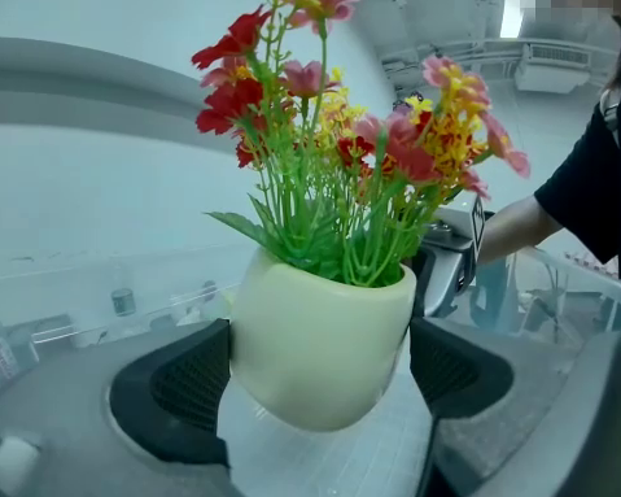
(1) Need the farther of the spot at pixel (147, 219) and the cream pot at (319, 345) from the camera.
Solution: The farther one is the spot at pixel (147, 219).
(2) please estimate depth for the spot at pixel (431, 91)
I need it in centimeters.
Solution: 204.5 centimeters.
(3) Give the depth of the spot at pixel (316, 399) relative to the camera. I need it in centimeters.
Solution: 7.0 centimeters, roughly.
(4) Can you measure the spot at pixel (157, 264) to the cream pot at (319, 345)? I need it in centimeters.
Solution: Around 23.9 centimeters, point to point.
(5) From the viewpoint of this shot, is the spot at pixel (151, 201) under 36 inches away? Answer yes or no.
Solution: yes
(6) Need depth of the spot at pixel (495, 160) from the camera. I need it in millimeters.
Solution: 1764 millimeters, roughly.
